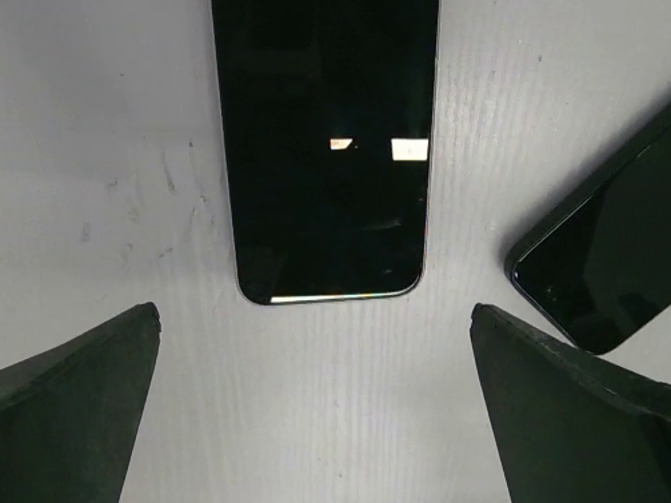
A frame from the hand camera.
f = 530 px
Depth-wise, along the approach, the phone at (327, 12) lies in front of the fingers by 0.075 m.
